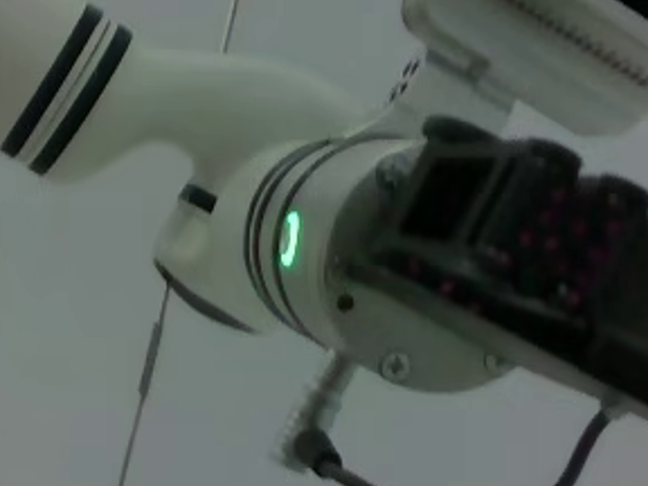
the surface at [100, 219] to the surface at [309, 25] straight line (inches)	6.4
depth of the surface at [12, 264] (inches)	29.7
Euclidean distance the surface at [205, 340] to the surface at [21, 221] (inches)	4.9
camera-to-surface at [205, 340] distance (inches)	30.7
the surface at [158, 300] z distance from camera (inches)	30.4
